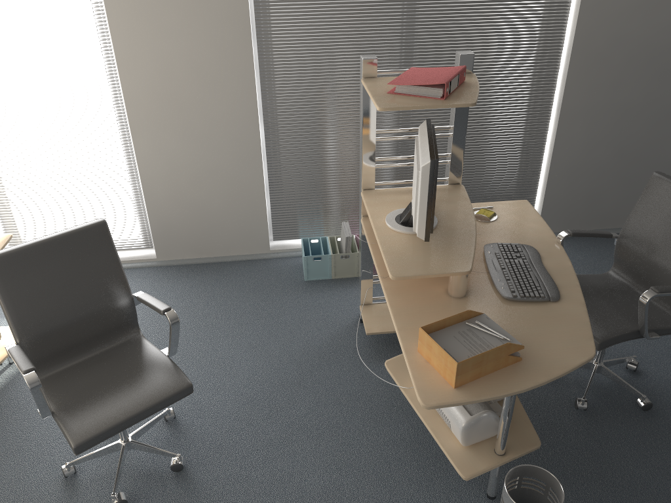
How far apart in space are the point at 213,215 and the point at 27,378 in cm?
208

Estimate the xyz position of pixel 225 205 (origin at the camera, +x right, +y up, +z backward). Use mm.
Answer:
(-749, 311, -3965)

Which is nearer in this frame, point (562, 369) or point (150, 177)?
point (562, 369)

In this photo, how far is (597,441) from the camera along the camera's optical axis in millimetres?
2730

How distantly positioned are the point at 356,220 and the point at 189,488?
88.2 inches

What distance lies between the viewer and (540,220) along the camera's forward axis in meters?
3.08

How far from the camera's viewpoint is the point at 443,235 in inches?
104

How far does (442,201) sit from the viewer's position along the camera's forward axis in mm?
2932

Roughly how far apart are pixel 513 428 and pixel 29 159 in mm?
3284

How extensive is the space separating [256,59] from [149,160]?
0.94 metres

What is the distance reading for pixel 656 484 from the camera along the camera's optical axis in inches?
99.4

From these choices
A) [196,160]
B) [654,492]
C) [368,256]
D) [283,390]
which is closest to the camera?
[654,492]

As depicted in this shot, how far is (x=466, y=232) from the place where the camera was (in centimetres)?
266

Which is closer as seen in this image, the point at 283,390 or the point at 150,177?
the point at 283,390

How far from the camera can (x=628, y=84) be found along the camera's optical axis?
12.6 feet

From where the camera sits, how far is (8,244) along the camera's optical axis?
4.00 m

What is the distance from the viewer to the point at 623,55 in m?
3.73

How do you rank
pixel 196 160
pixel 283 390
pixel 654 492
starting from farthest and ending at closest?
pixel 196 160 > pixel 283 390 > pixel 654 492

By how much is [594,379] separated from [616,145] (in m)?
1.82

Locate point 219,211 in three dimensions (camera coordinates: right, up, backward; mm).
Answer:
(-793, 272, -3983)

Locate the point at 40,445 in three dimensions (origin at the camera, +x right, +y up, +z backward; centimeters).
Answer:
(-140, -92, -277)

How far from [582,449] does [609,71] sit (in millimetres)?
2440

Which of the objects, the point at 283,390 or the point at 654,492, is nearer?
the point at 654,492
